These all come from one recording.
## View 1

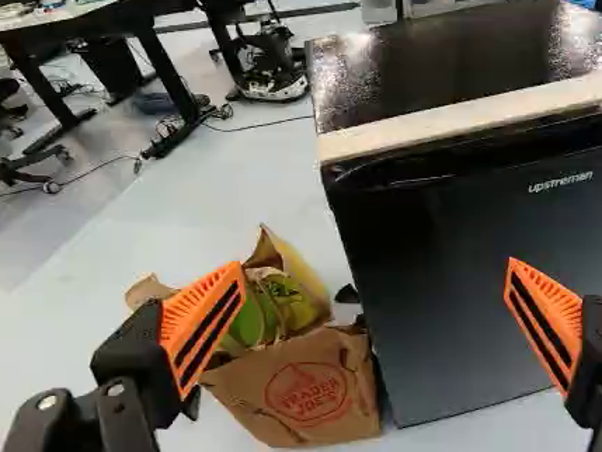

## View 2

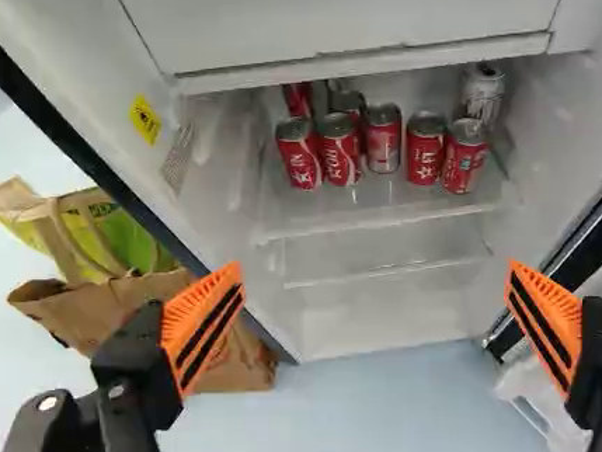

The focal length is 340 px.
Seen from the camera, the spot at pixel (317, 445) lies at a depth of 2 ft.
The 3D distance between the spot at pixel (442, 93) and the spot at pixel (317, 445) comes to 2 ft.
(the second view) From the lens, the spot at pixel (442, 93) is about 2 ft away.
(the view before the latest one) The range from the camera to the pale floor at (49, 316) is 5 ft.
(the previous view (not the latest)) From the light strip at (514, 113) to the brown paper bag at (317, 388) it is 2 ft.
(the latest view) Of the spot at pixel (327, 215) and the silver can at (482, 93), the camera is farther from the spot at pixel (327, 215).
